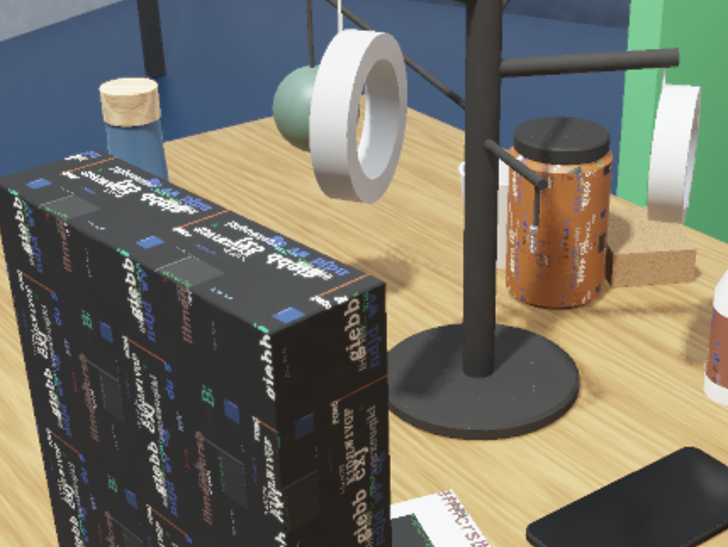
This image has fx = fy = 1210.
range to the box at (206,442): 48.4 centimeters
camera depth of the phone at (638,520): 77.5 centimeters
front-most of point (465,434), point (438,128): point (465,434)
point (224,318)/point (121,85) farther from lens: point (121,85)
